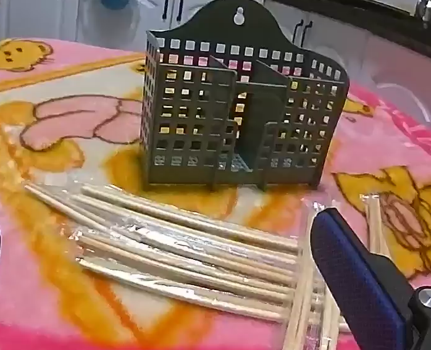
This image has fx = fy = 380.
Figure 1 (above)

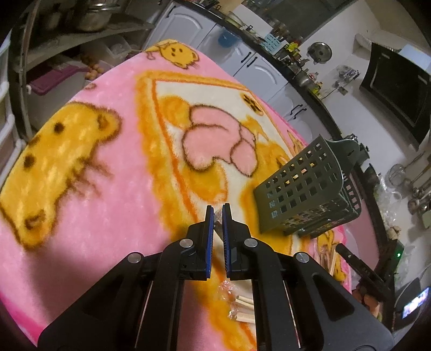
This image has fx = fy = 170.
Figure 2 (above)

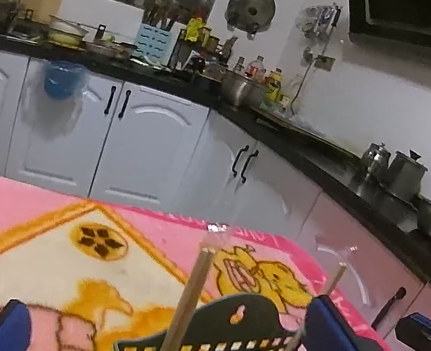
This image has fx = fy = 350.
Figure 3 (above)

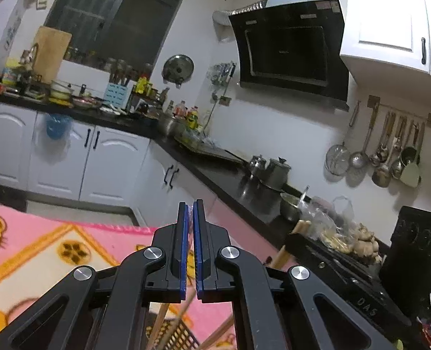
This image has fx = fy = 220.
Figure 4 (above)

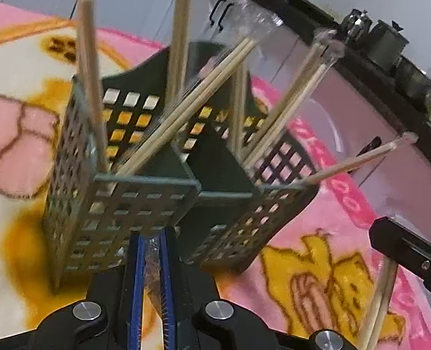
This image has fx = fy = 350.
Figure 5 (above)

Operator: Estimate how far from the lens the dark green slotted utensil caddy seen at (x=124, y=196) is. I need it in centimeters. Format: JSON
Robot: {"value_cm": 17.4}
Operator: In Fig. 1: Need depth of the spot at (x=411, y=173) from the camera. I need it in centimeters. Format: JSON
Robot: {"value_cm": 41.9}
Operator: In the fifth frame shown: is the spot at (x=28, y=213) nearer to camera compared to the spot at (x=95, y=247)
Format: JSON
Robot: {"value": false}
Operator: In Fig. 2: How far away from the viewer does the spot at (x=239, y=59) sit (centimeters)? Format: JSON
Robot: {"value_cm": 115.4}
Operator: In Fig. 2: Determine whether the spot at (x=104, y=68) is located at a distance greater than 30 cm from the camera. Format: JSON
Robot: {"value": true}
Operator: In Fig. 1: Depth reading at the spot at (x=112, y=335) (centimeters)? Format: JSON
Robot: {"value_cm": 18.7}
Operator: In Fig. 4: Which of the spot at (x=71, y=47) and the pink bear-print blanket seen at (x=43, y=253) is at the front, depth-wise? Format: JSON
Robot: {"value": "pink bear-print blanket seen at (x=43, y=253)"}
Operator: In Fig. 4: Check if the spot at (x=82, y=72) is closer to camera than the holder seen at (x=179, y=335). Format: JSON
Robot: {"value": false}
